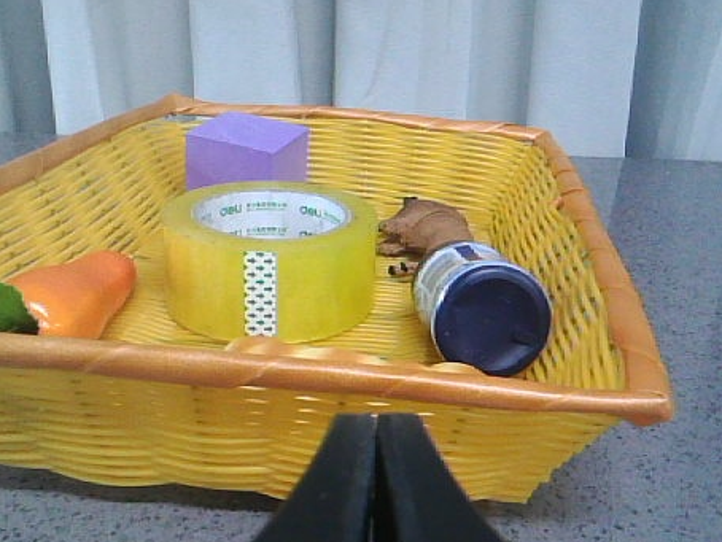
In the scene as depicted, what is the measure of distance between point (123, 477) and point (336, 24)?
1.761ft

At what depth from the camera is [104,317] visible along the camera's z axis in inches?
14.17

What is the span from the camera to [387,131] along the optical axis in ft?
1.87

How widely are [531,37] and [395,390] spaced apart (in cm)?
56.9

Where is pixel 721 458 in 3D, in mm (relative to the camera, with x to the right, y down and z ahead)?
(146, 76, 316)

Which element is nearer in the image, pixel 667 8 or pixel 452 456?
pixel 452 456

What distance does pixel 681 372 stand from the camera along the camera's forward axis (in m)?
0.38

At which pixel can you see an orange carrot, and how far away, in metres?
[70, 291], 0.335 metres

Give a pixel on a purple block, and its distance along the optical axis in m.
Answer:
[245, 151], 0.479 m

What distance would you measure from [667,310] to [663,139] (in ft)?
1.19

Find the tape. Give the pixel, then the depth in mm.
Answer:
(271, 258), 354 mm

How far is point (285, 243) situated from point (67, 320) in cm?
9.9

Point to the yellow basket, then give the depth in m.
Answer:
(539, 174), 0.500 m

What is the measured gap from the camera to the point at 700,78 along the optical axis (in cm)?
71.0

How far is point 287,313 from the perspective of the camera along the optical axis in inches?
14.46

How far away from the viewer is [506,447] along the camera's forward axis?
9.55 inches

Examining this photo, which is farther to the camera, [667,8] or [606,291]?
[667,8]

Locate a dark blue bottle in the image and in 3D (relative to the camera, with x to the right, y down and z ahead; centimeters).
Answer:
[484, 317], at (4.9, 1.8, 31.2)

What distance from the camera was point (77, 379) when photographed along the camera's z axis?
23.4 centimetres

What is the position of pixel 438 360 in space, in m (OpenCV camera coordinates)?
(0.036, 0.042, 0.367)

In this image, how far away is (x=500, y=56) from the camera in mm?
738

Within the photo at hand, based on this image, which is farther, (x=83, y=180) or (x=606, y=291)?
(x=83, y=180)
